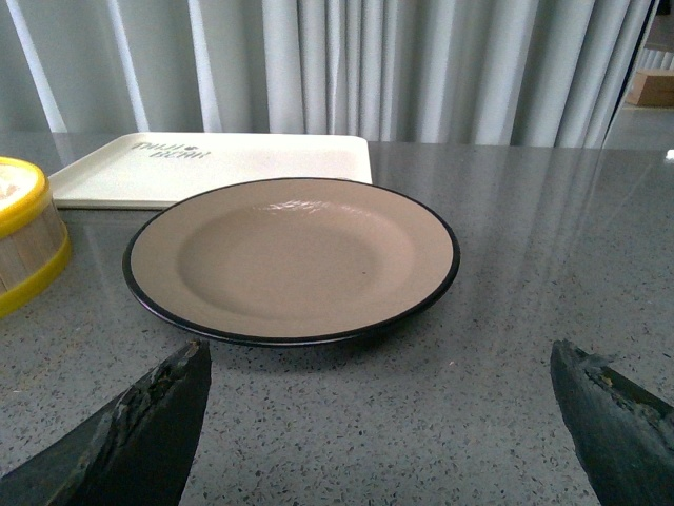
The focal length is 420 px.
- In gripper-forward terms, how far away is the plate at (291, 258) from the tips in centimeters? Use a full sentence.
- Only counting the approach direction, the plate at (291, 258) is forward of the fingertip plane by 20.7 cm.
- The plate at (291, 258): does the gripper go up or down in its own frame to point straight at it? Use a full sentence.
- To aim directly at the plate at (291, 258), the end effector must shift, in its own frame, down.
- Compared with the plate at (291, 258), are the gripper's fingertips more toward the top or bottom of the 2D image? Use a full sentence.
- The gripper's fingertips are closer to the bottom edge than the plate at (291, 258).
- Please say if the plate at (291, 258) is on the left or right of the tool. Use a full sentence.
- To bring the tool in line with the plate at (291, 258), nudge it left.
